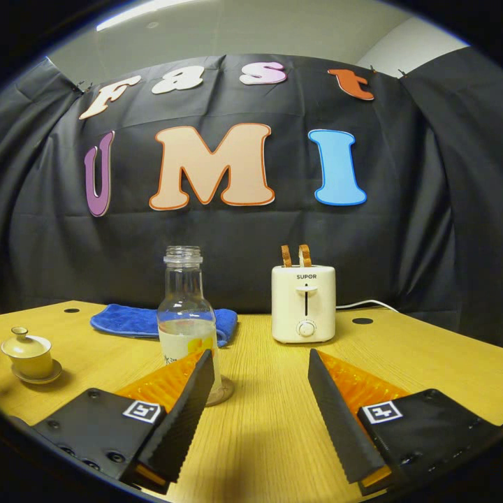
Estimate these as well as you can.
1. In the real world, how wide is the white toaster? Reply in plain English.
roughly 10.7 cm
2. Do you think the white toaster or the coaster at column 218, row 397 is closer to the camera? Reply in plain English.
I'd say the coaster.
3. Please report the distance between the lens and the blue towel. Reply in plain English.
I'd estimate 40.8 cm.
